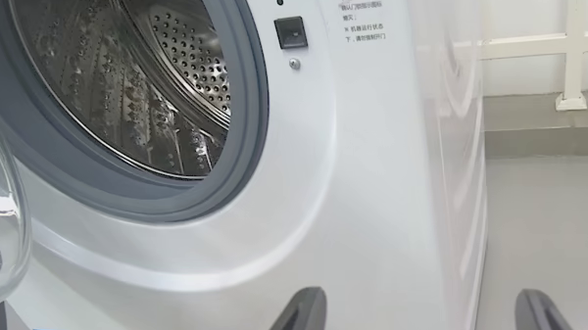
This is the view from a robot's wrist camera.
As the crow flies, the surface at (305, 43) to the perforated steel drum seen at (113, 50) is 535mm.
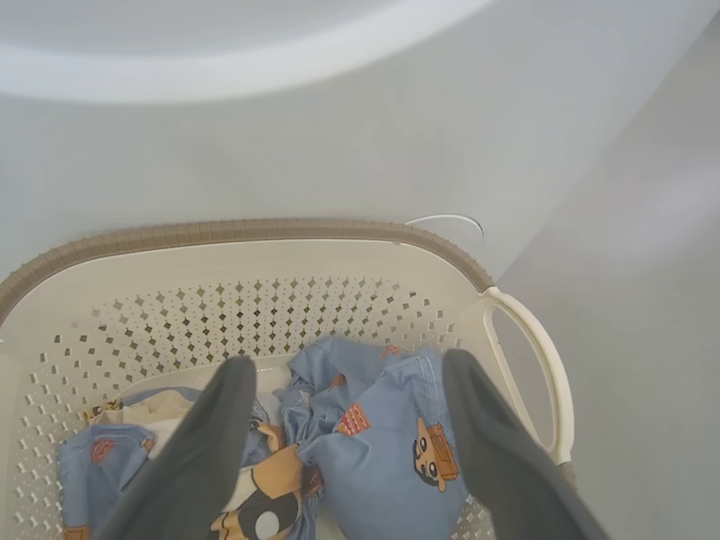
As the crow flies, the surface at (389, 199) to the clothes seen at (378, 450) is 158mm.
